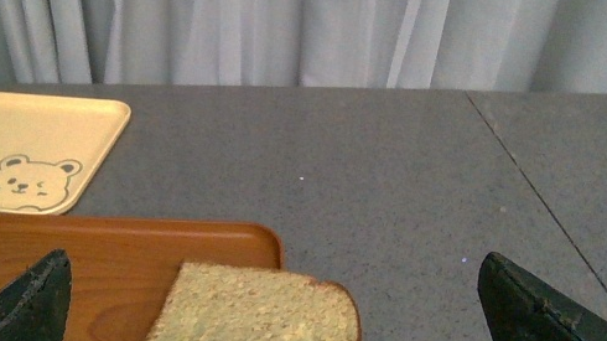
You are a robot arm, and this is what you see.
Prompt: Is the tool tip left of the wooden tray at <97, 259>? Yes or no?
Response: no

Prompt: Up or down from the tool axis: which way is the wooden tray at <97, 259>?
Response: down

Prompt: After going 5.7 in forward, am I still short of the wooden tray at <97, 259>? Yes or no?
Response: yes

